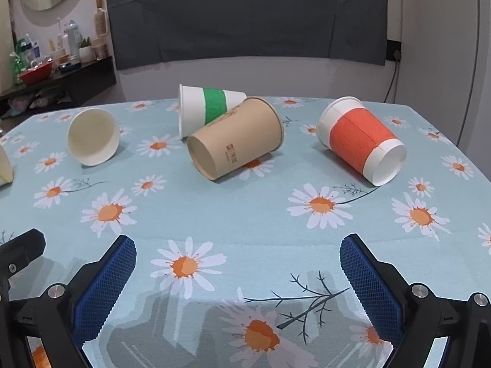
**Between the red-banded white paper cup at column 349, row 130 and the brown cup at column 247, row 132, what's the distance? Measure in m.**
The distance is about 0.106 m.

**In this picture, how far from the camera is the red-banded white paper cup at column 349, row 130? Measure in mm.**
The red-banded white paper cup at column 349, row 130 sits about 245 mm away.

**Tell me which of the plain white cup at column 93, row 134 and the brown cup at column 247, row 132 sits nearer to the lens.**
I'd say the brown cup.

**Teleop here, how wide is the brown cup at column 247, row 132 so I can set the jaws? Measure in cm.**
Somewhere near 5.5 cm.

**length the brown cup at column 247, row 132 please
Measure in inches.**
I'd say 4.0 in.

